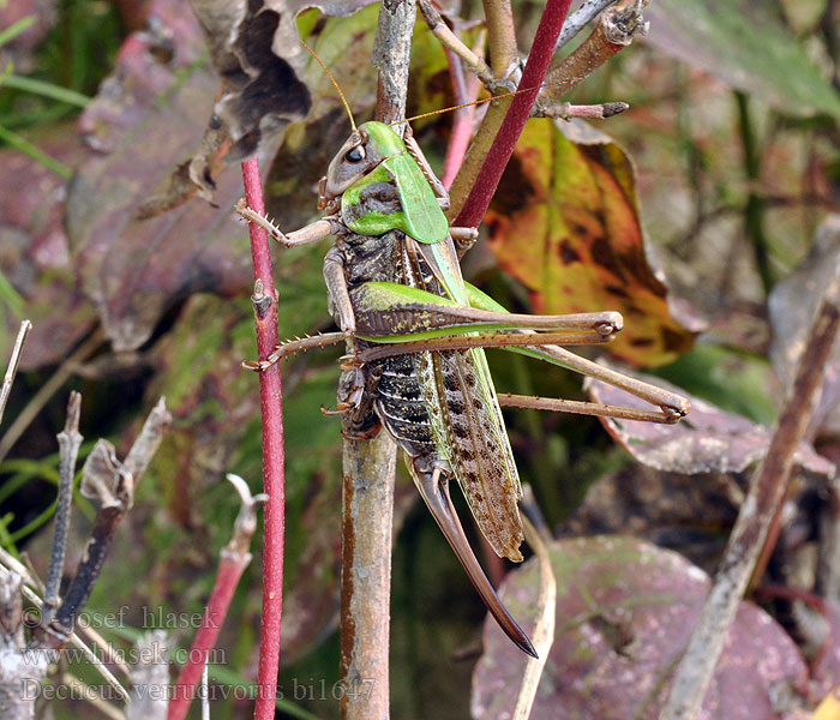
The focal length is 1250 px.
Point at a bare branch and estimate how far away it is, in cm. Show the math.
Pixel: (65, 503)
Edges: (48, 621), (77, 393)
Span in pixels = sqrt((77 - 48)**2 + (621 - 393)**2) = 230 px
True span ~ 2.2 cm
Distance = focal length * true span / span in pixels = 1250 * 2.2 / 230 = 12.0 cm
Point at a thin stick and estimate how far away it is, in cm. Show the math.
Pixel: (217, 600)
Edges: (177, 718), (246, 485)
Span in pixels = sqrt((246 - 177)**2 + (718 - 485)**2) = 243 px
True span ~ 2.3 cm
Distance = focal length * true span / span in pixels = 1250 * 2.3 / 243 = 11.8 cm
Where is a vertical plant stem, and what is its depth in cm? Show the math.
Pixel: (365, 576)
Edges: (363, 718), (370, 442)
Span in pixels = sqrt((370 - 363)**2 + (718 - 442)**2) = 276 px
True span ~ 2.9 cm
Distance = focal length * true span / span in pixels = 1250 * 2.9 / 276 = 13.1 cm
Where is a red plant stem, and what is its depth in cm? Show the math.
Pixel: (271, 448)
Edges: (252, 160), (271, 717)
Span in pixels = sqrt((271 - 252)**2 + (717 - 160)**2) = 557 px
True span ~ 5.5 cm
Distance = focal length * true span / span in pixels = 1250 * 5.5 / 557 = 12.3 cm
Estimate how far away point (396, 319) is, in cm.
13.0
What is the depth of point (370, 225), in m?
0.139
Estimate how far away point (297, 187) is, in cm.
16.6
